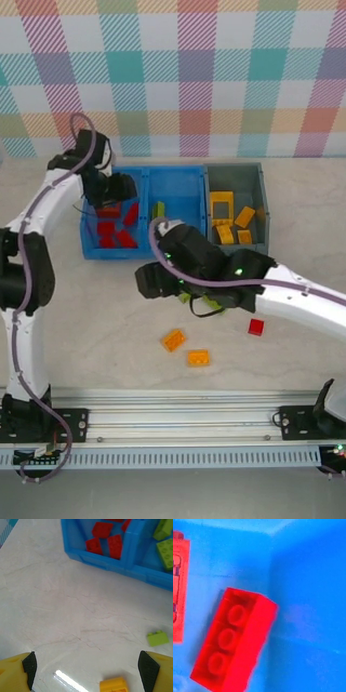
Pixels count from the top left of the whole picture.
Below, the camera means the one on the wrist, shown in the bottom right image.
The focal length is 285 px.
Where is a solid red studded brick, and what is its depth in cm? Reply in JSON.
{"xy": [233, 642], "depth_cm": 17.2}
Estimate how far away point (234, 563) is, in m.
0.20
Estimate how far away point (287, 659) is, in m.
0.18
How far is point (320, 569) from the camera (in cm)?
14.7
